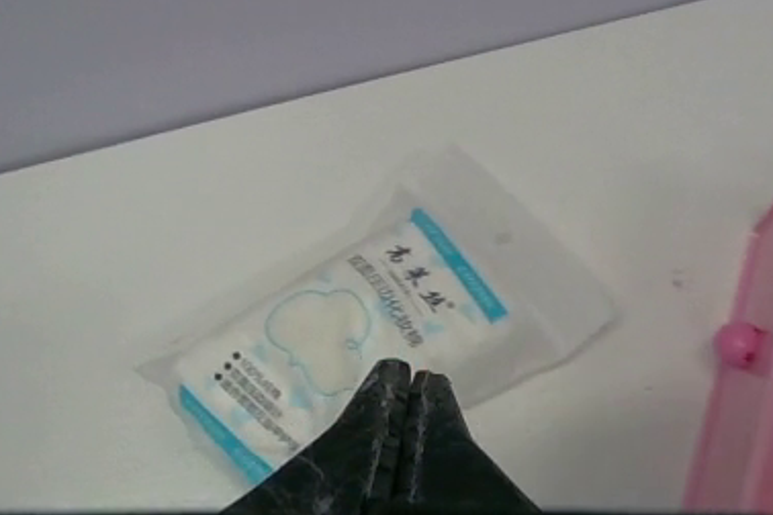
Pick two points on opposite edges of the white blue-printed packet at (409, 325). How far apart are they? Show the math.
Real size ≈ 17.2 cm
Edges: (234, 465), (538, 223)
Size in pixels = √((538 − 234)² + (465 − 223)²) = 389 px
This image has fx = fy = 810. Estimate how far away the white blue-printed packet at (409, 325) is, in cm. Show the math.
Distance from the camera = focal length × real size ÷ size in pixels = 810 × 17.2 ÷ 389 = 35.8 cm
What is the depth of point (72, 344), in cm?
34.9
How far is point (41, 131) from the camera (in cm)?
36.6
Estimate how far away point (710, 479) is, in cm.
30.4
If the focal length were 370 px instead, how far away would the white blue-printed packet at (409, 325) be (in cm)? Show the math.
Distance from the camera = focal length × real size ÷ size in pixels = 370 × 17.2 ÷ 389 = 16.4 cm
